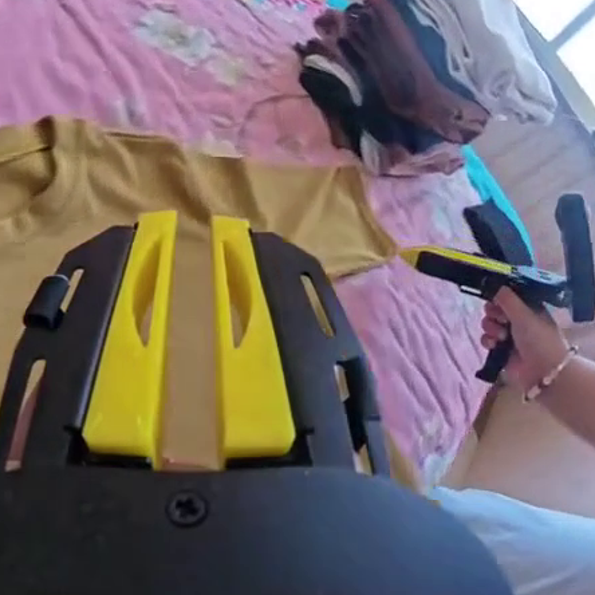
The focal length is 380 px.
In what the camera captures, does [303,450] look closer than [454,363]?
Yes

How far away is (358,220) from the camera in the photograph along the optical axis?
1.587 ft

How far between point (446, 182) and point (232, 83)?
0.518m

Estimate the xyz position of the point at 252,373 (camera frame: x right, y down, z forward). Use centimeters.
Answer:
(-0.9, 1.6, 7.8)

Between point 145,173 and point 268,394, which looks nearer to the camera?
point 268,394

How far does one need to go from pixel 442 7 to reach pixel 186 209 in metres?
0.463

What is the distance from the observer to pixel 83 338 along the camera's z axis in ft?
0.238

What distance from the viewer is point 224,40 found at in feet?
1.449

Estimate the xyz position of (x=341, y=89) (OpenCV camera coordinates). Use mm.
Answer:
(79, -309, 520)

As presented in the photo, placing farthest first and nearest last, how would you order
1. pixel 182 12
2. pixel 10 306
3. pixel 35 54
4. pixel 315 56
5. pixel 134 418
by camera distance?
pixel 315 56 → pixel 182 12 → pixel 35 54 → pixel 10 306 → pixel 134 418

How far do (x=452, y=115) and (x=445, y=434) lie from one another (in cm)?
41.9

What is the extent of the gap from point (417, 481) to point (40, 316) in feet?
1.416

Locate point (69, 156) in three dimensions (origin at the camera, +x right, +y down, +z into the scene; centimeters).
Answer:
(-18.1, -10.9, 24.7)

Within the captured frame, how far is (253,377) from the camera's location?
0.077 metres

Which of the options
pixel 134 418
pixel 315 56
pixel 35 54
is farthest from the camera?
pixel 315 56

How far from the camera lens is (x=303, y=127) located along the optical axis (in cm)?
48.5

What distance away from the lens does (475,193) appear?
2.826 ft

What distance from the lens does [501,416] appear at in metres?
1.566

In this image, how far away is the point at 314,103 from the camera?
52.7 cm

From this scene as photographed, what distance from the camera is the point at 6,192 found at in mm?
212

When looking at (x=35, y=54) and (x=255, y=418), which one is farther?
(x=35, y=54)

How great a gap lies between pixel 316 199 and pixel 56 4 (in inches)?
15.59

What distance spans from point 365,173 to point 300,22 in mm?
405
